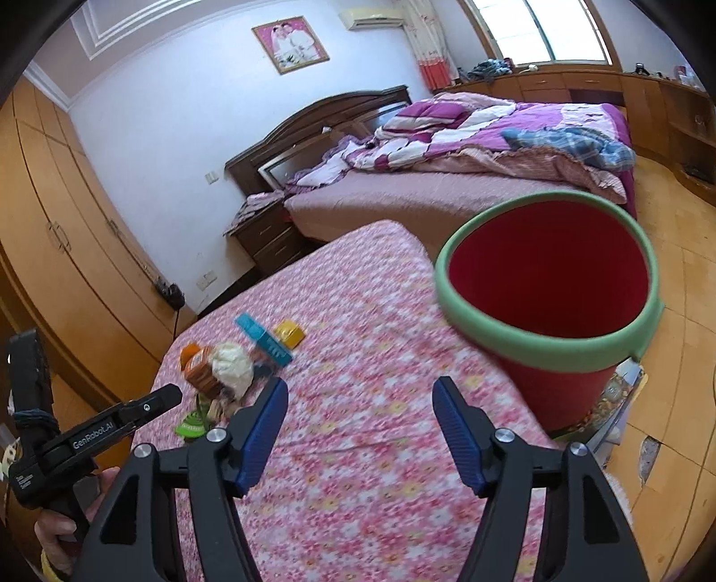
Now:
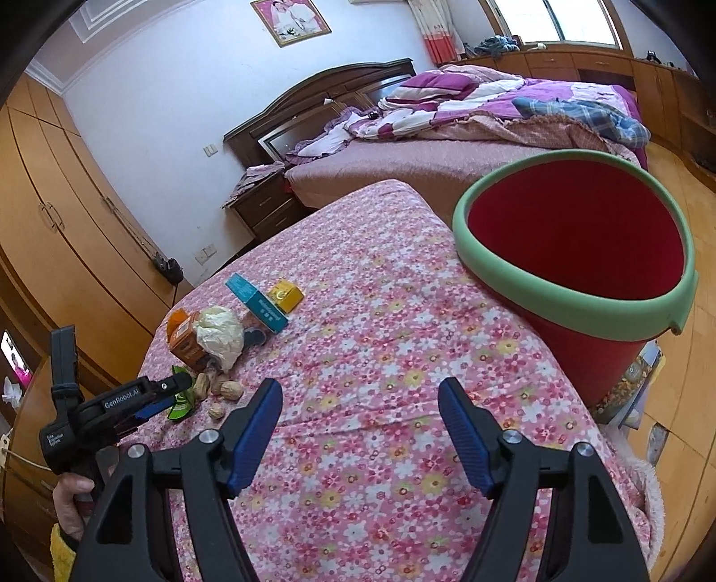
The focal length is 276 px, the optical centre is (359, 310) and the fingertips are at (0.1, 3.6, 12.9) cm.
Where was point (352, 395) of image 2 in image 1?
[348, 421]
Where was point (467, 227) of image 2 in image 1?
[447, 276]
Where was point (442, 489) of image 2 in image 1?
[418, 493]
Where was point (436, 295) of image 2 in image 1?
[417, 338]
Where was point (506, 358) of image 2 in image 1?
[472, 390]
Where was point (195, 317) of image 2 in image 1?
[209, 350]
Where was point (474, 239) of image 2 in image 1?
[451, 290]
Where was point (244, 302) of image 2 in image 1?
[253, 340]
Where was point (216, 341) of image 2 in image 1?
[230, 374]
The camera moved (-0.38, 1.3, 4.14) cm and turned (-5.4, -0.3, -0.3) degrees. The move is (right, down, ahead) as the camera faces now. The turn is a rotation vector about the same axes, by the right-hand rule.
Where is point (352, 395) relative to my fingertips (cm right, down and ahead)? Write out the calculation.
In image 1: (348, 421)
Lens distortion: small
Corrected for the turn = (348, 421) rotated by (5.4, 0.3, 0.3) degrees = (349, 392)
Shift in x = 349 - 352 = -3 px, too small to triangulate
Estimated depth ≈ 17.7 cm
Right of the camera ≈ -0.4 cm
Down from the camera ≈ 5.6 cm
From the fingertips = (right, down, depth) - fingertips = (-0.4, 5.6, 17.7) - (0.1, 3.6, 12.9) = (-0.5, 2.0, 4.8) cm
Between the fingers? no
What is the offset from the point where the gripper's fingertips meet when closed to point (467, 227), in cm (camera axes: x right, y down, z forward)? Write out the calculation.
In image 1: (447, 276)
Lens distortion: too large to triangulate
Estimated depth ≈ 20.6 cm
Right of the camera ≈ 8.9 cm
Down from the camera ≈ -6.9 cm
From the fingertips = (right, down, depth) - fingertips = (8.9, -6.9, 20.6) - (0.1, 3.6, 12.9) = (8.8, -10.5, 7.7) cm
Between the fingers? no
